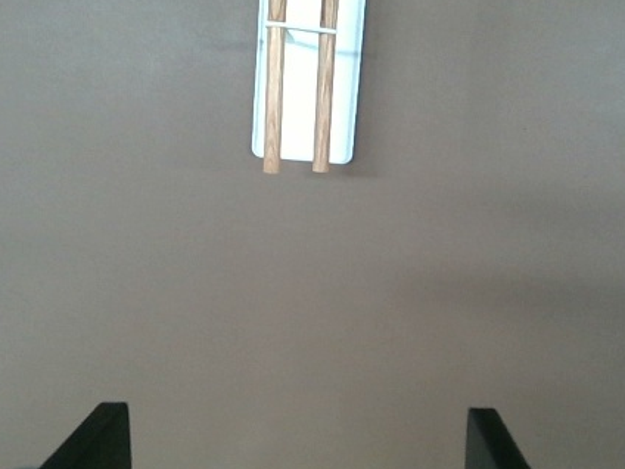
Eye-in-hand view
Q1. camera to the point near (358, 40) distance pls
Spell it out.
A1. Five hundred sixty-seven millimetres

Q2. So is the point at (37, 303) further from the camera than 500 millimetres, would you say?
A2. Yes

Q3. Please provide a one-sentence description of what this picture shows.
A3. The picture shows a plain greyish-brown surface with a white, tray-like object bearing two parallel wooden rods at the top, and the tips of two dark gripper fingers at the bottom.

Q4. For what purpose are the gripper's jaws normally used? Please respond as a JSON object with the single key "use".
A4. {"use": "grasping and holding objects"}

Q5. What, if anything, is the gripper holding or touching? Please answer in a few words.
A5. Nothing that is visible.

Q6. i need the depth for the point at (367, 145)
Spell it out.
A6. Five hundred ninety-five millimetres

